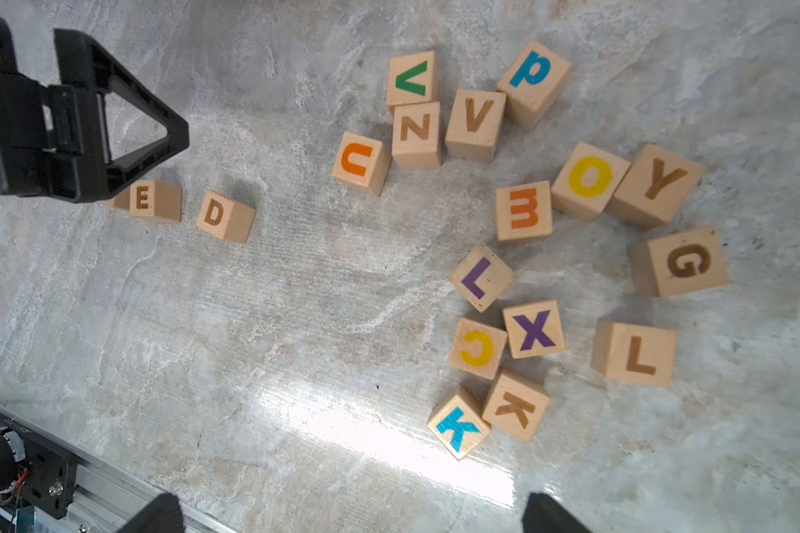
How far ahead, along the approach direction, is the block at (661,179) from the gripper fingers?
Around 13.8 centimeters to go.
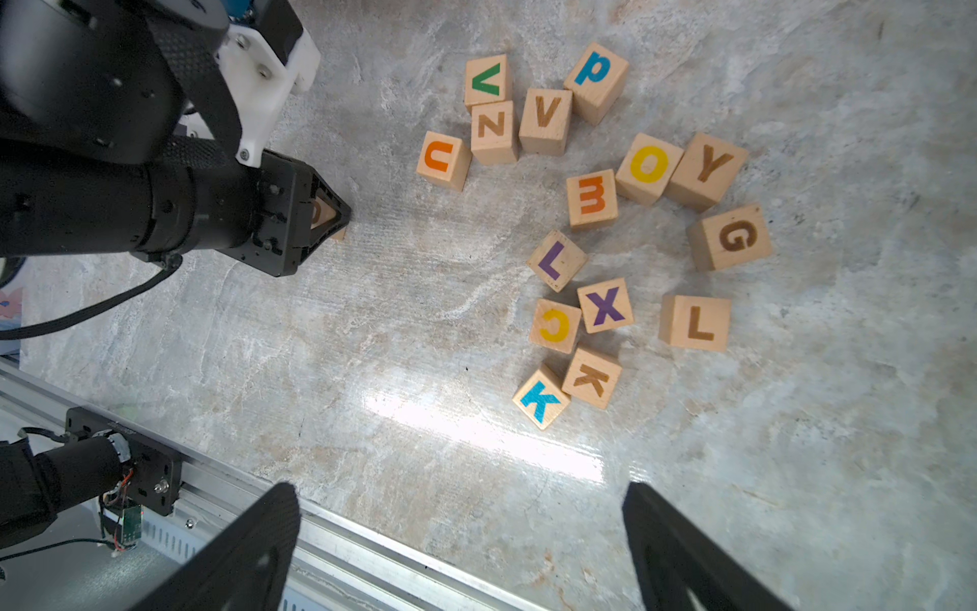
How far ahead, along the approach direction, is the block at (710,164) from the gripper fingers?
Around 15.4 centimeters to go.
